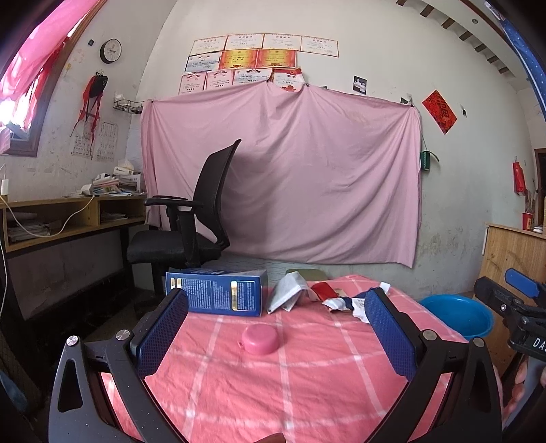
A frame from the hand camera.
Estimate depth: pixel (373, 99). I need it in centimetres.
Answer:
Approximately 108.5 cm.
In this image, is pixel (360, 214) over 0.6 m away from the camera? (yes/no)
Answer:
Yes.
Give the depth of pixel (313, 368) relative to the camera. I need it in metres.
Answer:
Approximately 0.224 m.
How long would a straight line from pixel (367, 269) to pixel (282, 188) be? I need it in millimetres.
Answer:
Approximately 768 mm.
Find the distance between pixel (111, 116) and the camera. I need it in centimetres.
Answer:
Approximately 94.5 cm.
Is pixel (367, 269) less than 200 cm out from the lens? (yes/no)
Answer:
Yes.
